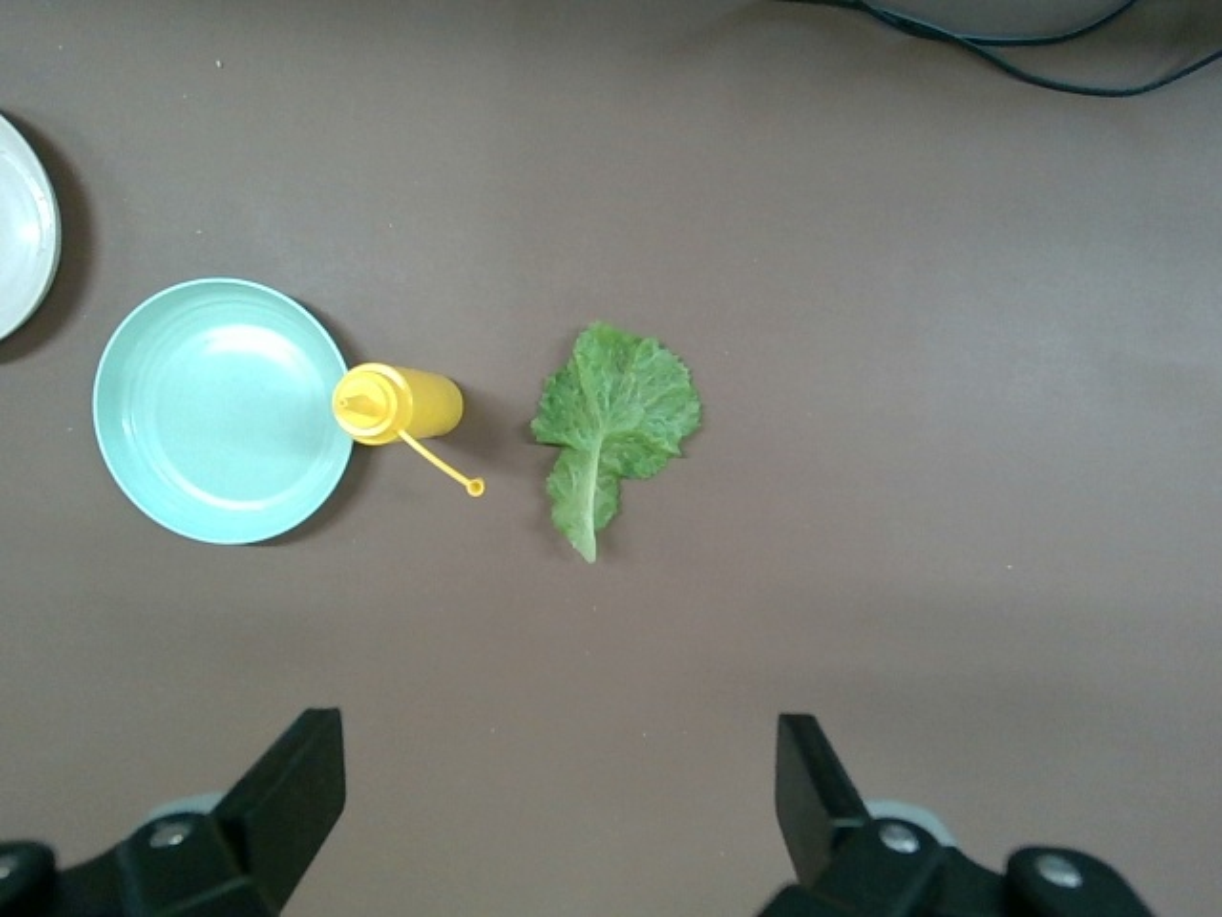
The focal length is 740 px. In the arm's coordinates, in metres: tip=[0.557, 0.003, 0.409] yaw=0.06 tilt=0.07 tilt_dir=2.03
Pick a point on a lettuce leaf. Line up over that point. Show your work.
Lettuce leaf: at (617, 411)
Spot straight below the gripper: (610, 511)
Gap right in the picture ≈ 0.006 m
Gap up in the picture ≈ 0.076 m
Picture right, in the arm's axes = (cos(yaw), sin(yaw)) = (cos(0.06), sin(0.06)) = (0.998, 0.060)
Picture up, in the arm's axes = (-sin(yaw), cos(yaw)) = (-0.060, 0.998)
Move = gap right · picture right + gap up · picture up = 0.006 · (0.998, 0.060) + 0.076 · (-0.060, 0.998) = (0.001, 0.076) m
Goal = tip + move = (0.557, 0.003) + (0.001, 0.076) = (0.558, 0.079) m
Distance to move = √(0.001² + 0.076²) = 0.076 m
Lined up before the move (within 0.02 m)? 0.076 ≥ 0.02, so no
